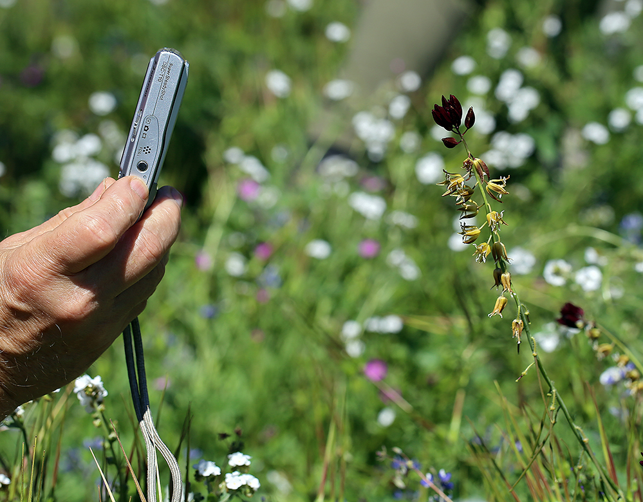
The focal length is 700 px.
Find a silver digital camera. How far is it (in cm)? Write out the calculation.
Pixel: (154, 118)
Opposite edges: (145, 208), (172, 49)
Size in the image = sqrt((172 - 145)^2 + (208 - 49)^2) = 161 px
Physical size ≈ 8.9 cm
Depth = focal length * physical size / size in the image = 700 * 8.9 / 161 = 38.7 cm
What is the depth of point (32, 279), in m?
0.355
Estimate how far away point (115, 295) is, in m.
0.370
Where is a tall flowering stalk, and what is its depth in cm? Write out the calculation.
Pixel: (499, 252)
Opposite edges: (437, 104), (618, 497)
Size in the image = sqrt((618 - 437)^2 + (497 - 104)^2) = 433 px
Physical size ≈ 21.6 cm
Depth = focal length * physical size / size in the image = 700 * 21.6 / 433 = 34.9 cm
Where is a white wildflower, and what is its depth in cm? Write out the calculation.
Pixel: (90, 392)
Opposite edges: (83, 374), (95, 409)
Size in the image = sqrt((95 - 83)^2 + (409 - 374)^2) = 37 px
Physical size ≈ 2.1 cm
Depth = focal length * physical size / size in the image = 700 * 2.1 / 37 = 39.7 cm
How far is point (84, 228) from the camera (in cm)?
34.2
